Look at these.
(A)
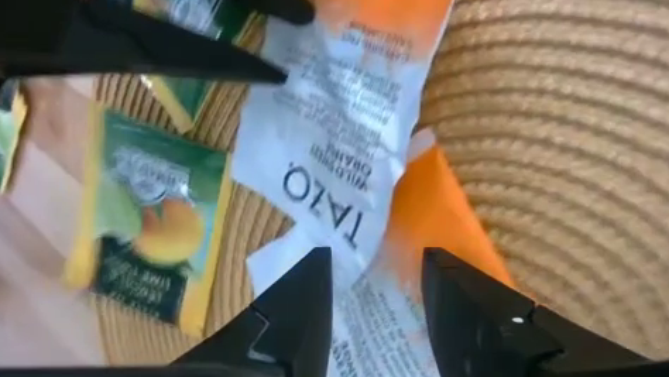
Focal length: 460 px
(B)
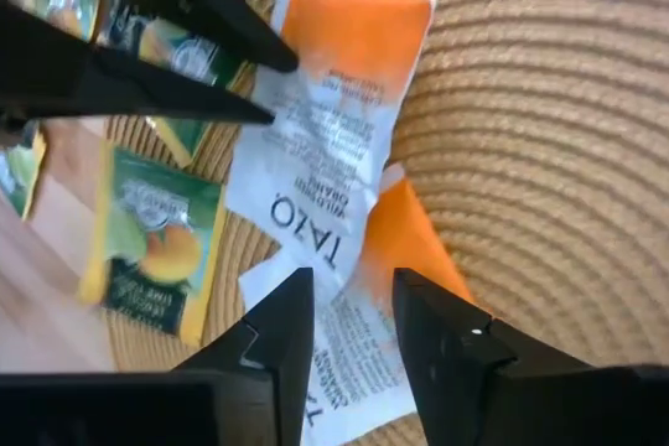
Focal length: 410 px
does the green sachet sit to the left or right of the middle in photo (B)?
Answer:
left
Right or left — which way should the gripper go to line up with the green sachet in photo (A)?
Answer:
left
